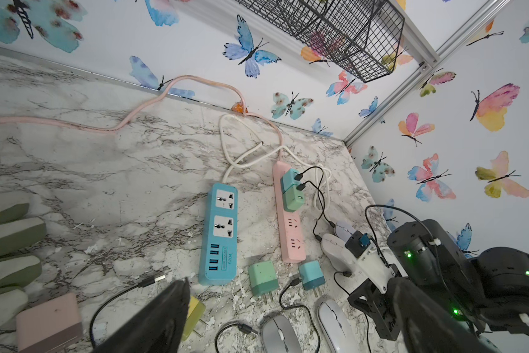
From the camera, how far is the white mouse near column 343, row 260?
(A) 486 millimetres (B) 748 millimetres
(A)
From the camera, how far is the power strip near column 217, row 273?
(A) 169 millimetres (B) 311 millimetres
(B)
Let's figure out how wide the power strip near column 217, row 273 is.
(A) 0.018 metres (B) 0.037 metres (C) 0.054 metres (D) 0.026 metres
(C)
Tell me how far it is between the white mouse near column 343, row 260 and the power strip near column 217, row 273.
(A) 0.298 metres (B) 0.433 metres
(A)
